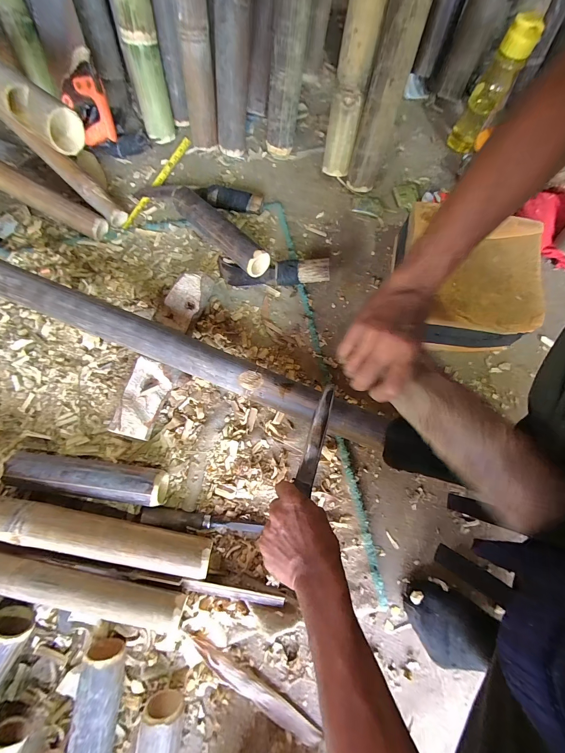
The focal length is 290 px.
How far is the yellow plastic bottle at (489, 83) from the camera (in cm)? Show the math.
Opposite edges: (535, 11), (457, 154)
Physical size ≈ 35.4 cm
Size in the image = √((535 − 457)² + (154 − 11)²) = 163 px
Depth = focal length × physical size / size in the image = 290 × 35.4 / 163 = 63.0 cm
